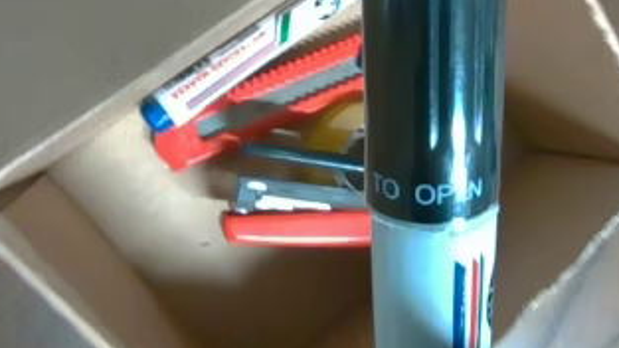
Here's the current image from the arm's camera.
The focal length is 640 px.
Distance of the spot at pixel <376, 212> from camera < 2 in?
No
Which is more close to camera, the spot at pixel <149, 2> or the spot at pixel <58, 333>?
spot at pixel <149, 2>
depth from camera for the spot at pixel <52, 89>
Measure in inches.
7.3
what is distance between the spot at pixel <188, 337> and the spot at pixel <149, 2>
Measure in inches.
5.8
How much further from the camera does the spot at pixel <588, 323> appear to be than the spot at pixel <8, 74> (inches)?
6.0
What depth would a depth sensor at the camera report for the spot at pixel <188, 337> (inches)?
11.0
